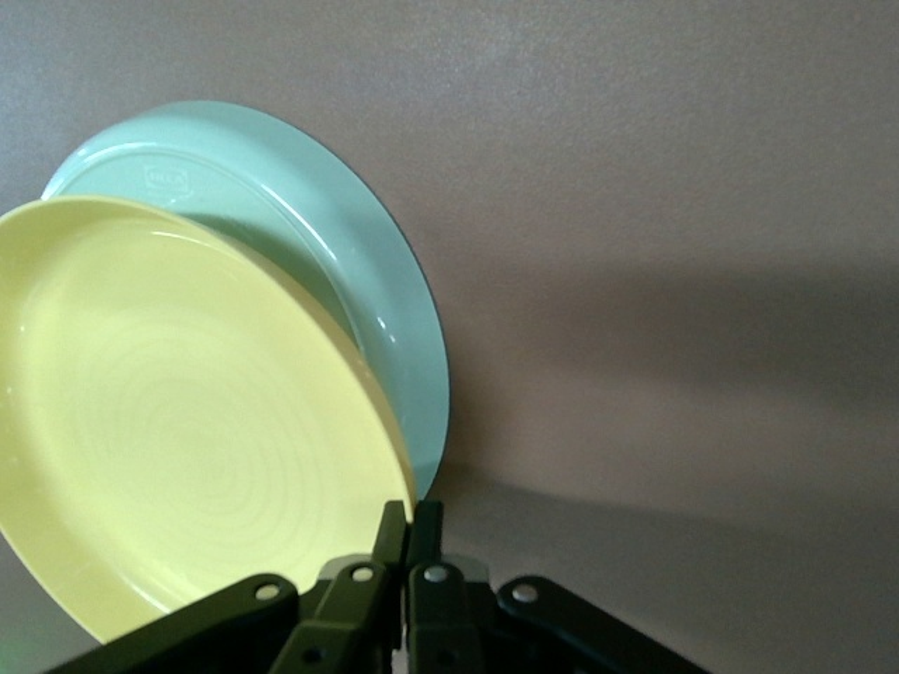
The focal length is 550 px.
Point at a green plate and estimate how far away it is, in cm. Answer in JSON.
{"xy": [336, 226], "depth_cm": 16.8}
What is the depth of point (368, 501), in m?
0.166
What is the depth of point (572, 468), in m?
0.173
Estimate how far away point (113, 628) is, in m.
0.206
